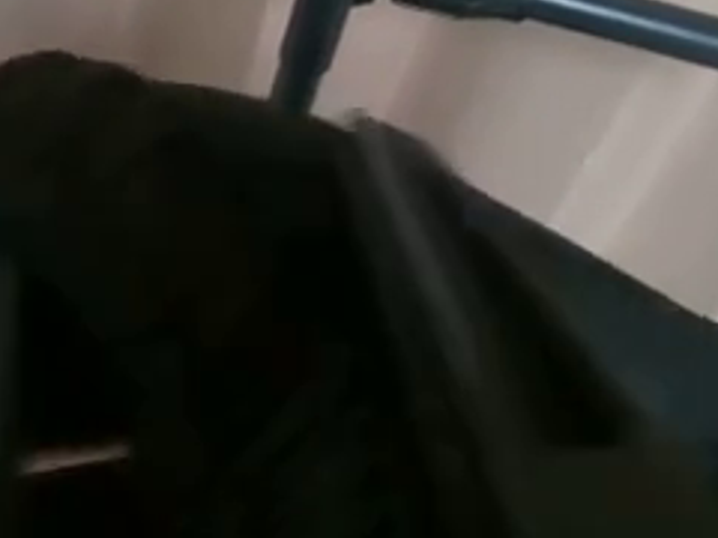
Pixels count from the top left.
Estimate how far the spot at pixel <456, 100> lies from the spot at pixel <671, 135> in the physical scene. Answer in a sentence. Answer: I'd say 6 inches.
How far away does the spot at pixel <58, 16> sit from the point where this was shot? Tell me briefly. Answer: Looks like 26 inches.
Tell me the distance from the viewpoint to the spot at pixel <677, 147>. Tell me briefly. Answer: About 29 inches from the camera.
i need the depth for the spot at pixel <414, 79>
Tell me briefly. Answer: Approximately 29 inches.
What's the distance to the spot at pixel <195, 40> from the camera position? Tell me briefly. Answer: Close to 27 inches.
How far away from the viewer does the spot at pixel <671, 135> sit? Answer in a sentence. Answer: It's roughly 29 inches from the lens.
Depth to the spot at pixel <219, 31>, please. Tell me briefly. Answer: Close to 27 inches.
So how far away from us is the spot at pixel <456, 100> in this picture? Answer in a sentence. Answer: The camera is 29 inches from the spot at pixel <456, 100>.
